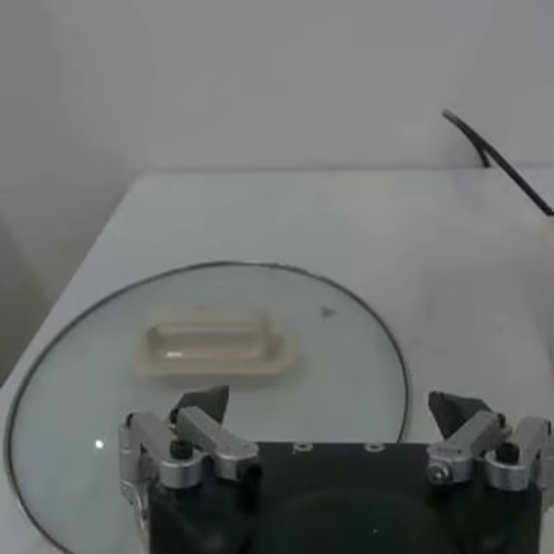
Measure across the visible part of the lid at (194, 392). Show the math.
Physical size ≈ 27.5 cm
Edges: (8, 472), (376, 314)
Size in the image = √((376 − 8)² + (472 − 314)²) = 400 px
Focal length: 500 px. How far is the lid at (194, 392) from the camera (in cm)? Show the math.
Distance = focal length × physical size / size in the image = 500 × 27.5 / 400 = 34.4 cm
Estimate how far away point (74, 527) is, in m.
0.272
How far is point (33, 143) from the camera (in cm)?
60.1
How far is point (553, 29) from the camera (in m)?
0.534
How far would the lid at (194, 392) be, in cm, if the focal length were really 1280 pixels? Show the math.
Distance = focal length × physical size / size in the image = 1280 × 27.5 / 400 = 88.0 cm
